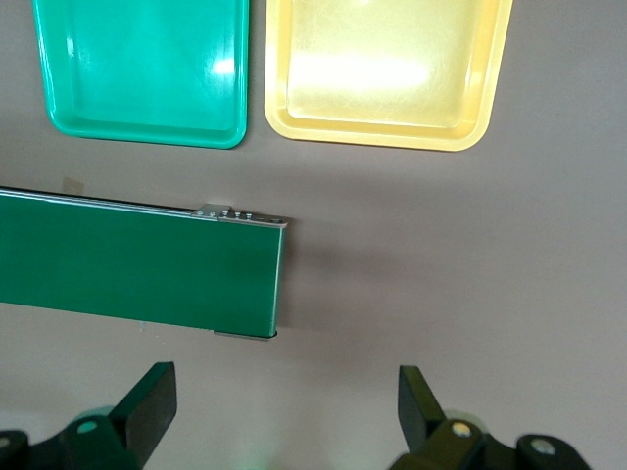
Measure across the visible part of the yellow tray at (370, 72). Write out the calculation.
Physical span: about 26.3 cm
Edges: (266, 75), (497, 75)
Span in the image = 497 - 266 = 231 px
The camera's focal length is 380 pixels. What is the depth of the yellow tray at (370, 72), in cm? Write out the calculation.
Distance from the camera = focal length * physical span / span in the image = 380 * 26.3 / 231 = 43.3 cm
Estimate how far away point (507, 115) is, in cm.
45.8
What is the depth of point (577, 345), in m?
0.541
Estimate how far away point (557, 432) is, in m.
0.586
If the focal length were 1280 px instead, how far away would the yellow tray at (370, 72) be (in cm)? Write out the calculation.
Distance from the camera = focal length * physical span / span in the image = 1280 * 26.3 / 231 = 145.7 cm
